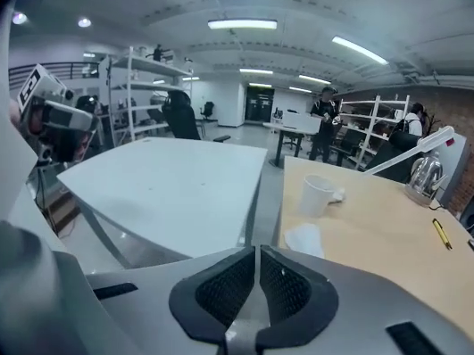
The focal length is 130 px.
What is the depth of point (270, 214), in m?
1.430
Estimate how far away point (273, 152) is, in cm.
343.0
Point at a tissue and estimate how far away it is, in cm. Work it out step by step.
Position in the image: (305, 238)
Opposite edges: (284, 232), (321, 241)
Span in pixels = sqrt((321 - 284)^2 + (241 - 232)^2) = 38 px
True span ≈ 6.2 cm
Distance from the camera = focal length * true span / span in pixels = 130 * 6.2 / 38 = 21.2 cm
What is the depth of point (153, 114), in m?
2.786
